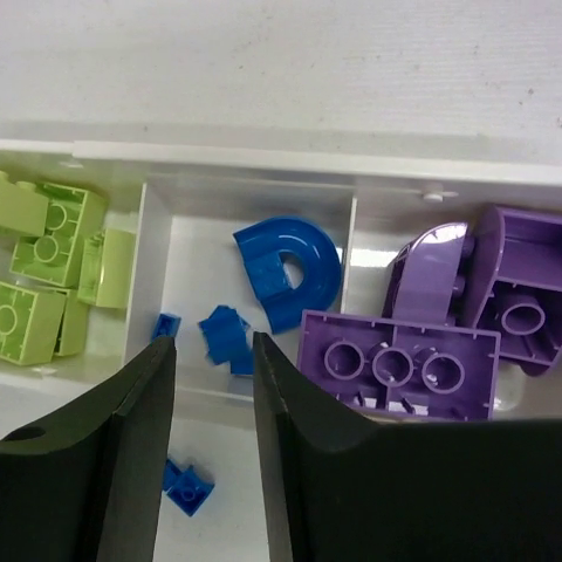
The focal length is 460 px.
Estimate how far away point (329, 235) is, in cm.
20.6
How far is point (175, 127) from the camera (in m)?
0.238
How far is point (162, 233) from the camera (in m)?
0.218
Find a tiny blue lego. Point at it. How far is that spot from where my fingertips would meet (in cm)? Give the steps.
Where the fingertips would meet: at (213, 344), depth ≈ 14.9 cm
Tiny blue lego: at (184, 486), depth ≈ 21.8 cm
Forward = object depth − fingertip depth = 21.8 − 14.9 = 6.9 cm
Right of the fingertips ≈ -1.6 cm
Down from the fingertips ≈ 7.6 cm
Straight-line distance = √(forward² + right² + down²) = √(6.9² + (-1.6)² + 7.6²) = 10.4 cm
